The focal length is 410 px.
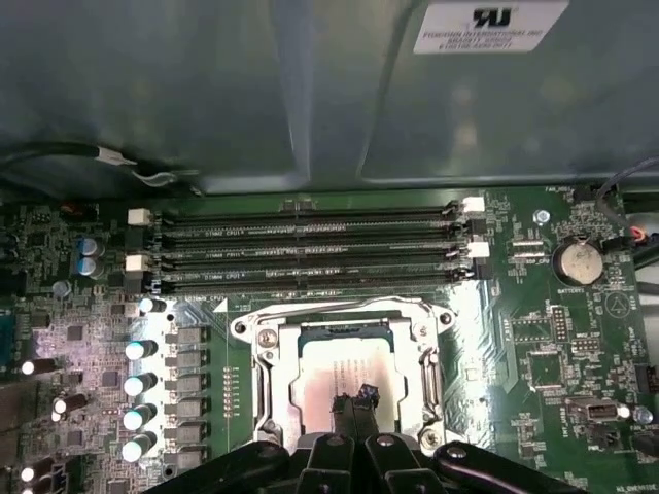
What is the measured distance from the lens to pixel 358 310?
0.19m

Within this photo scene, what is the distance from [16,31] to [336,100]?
0.259ft

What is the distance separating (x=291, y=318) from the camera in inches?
7.35

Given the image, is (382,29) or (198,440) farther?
(198,440)

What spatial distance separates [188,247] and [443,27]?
0.469ft

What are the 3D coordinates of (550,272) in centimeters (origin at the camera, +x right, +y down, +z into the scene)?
(10.8, 1.0, 19.7)

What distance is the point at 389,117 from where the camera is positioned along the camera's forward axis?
13.4 centimetres

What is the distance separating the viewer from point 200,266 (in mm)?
190

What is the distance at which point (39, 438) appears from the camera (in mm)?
177

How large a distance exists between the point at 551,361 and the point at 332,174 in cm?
13.4

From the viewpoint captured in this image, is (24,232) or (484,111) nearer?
(484,111)

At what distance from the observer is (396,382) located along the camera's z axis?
179 mm

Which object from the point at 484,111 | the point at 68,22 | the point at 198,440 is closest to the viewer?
the point at 68,22

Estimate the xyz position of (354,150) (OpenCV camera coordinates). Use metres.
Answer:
(0.010, -0.040, 0.159)

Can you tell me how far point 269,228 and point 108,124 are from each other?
0.267 feet

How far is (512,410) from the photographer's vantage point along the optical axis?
18.6 centimetres

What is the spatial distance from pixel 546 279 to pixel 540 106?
97 mm

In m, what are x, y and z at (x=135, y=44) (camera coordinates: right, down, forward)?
(-0.046, -0.049, 0.096)

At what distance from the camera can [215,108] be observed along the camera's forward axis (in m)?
0.13

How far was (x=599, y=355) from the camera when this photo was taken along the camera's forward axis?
0.19 meters

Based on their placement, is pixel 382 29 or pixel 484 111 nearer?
pixel 382 29

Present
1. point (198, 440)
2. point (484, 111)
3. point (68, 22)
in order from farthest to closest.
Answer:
point (198, 440) → point (484, 111) → point (68, 22)

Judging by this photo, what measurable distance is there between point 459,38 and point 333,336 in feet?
0.41
